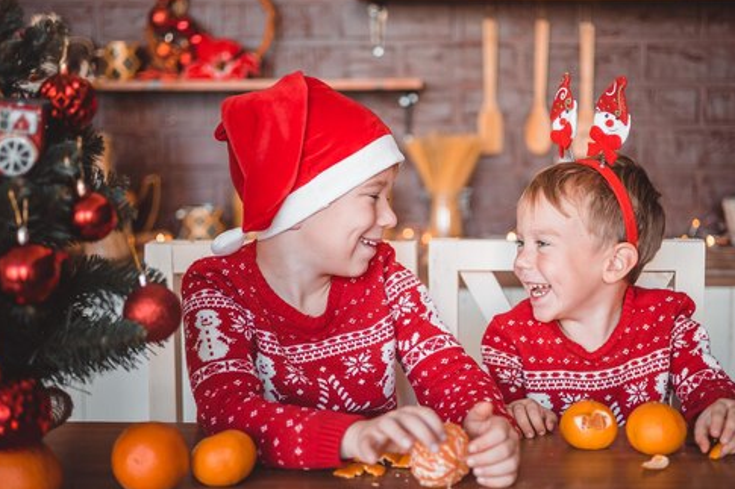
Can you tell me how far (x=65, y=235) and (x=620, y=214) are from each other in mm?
797

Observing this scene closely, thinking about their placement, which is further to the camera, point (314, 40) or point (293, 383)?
point (314, 40)

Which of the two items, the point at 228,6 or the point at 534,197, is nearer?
the point at 534,197

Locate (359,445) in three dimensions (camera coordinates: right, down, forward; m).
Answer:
(-0.01, 0.20, 0.87)

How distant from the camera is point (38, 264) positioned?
70 centimetres

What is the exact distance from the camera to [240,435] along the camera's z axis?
88 centimetres

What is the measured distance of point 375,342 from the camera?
1264mm

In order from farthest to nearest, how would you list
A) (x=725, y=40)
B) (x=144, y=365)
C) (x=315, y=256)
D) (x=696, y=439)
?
(x=725, y=40)
(x=144, y=365)
(x=315, y=256)
(x=696, y=439)

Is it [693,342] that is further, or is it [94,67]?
[94,67]

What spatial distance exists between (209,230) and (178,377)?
3.75 ft

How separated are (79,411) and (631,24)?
1.79m

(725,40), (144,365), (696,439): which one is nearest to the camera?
(696,439)

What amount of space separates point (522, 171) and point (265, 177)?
5.11ft

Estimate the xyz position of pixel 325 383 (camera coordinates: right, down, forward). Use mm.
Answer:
(-58, 192, 1239)

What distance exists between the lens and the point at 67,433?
1016mm

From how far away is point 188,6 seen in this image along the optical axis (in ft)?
8.46

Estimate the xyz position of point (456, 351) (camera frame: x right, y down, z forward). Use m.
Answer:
(0.12, 0.14, 1.19)

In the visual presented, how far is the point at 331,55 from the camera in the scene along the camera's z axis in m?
2.57

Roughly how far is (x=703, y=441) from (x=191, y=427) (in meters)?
0.57

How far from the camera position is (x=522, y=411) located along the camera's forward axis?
3.47 ft

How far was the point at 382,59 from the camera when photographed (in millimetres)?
2574

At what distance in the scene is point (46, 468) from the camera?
789 mm

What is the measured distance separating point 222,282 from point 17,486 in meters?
0.45
